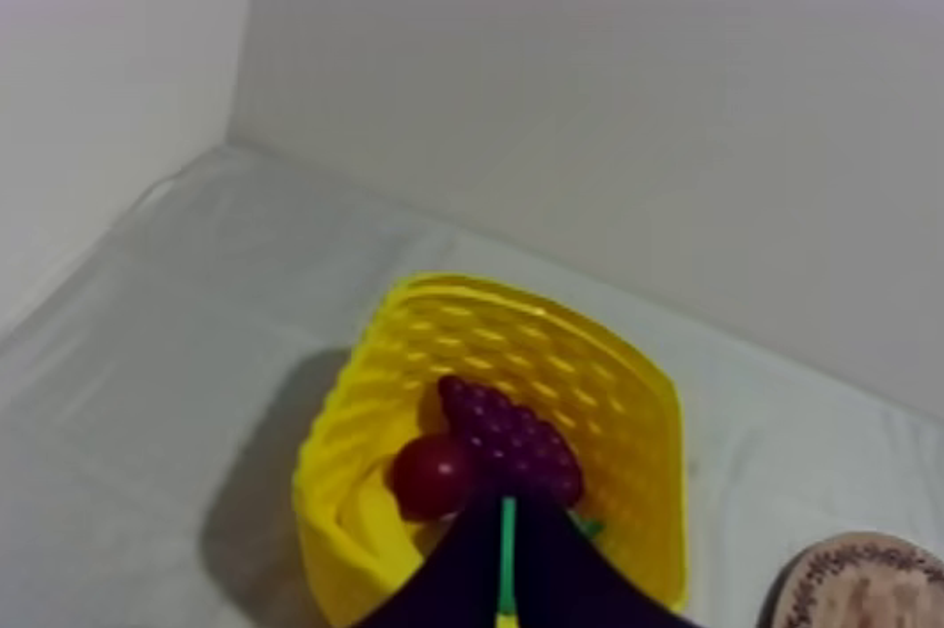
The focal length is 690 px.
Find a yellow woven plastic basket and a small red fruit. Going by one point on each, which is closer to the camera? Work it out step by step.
Yellow woven plastic basket: at (462, 325), depth ~ 43.6 cm
Small red fruit: at (433, 476), depth ~ 38.2 cm
Depths: 38.2 < 43.6
Closer to the camera: small red fruit
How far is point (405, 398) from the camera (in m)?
0.45
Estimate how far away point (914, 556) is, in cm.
51.1
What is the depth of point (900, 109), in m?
0.54
